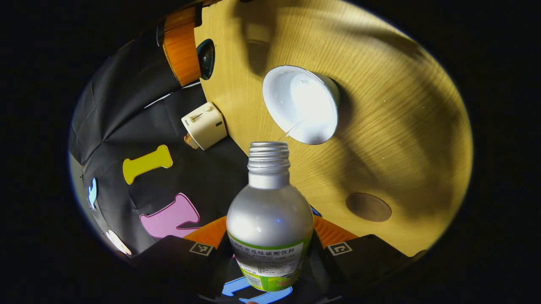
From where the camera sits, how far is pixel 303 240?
0.07m

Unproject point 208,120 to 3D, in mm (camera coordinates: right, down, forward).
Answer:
(-231, -142, 460)

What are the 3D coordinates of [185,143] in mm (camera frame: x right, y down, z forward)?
(-391, -54, 542)

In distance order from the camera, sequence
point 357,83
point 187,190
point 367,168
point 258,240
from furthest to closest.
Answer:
point 187,190, point 367,168, point 357,83, point 258,240

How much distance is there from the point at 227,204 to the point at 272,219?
0.43 metres

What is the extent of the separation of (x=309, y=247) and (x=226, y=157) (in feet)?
1.73

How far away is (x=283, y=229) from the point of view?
0.07 m

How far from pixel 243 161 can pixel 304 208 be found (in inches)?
19.38

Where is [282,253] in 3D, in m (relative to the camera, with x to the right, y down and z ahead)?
(0.008, 0.073, 0.065)

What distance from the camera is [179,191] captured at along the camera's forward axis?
16.26 inches

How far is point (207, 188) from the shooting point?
456 mm

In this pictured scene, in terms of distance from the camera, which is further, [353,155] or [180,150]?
[180,150]

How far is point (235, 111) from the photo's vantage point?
36.6 cm

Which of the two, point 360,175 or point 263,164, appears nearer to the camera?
point 263,164

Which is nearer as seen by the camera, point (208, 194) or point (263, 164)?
point (263, 164)

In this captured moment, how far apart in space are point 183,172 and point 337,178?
1.771 feet

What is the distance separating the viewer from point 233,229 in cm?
7.5

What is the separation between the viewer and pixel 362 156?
0.14 m

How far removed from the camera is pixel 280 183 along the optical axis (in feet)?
0.28

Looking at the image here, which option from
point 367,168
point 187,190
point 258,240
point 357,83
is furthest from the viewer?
point 187,190

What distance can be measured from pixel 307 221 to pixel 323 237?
1.01 inches

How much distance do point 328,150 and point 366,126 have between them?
0.08 meters

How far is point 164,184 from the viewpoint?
1.348 ft
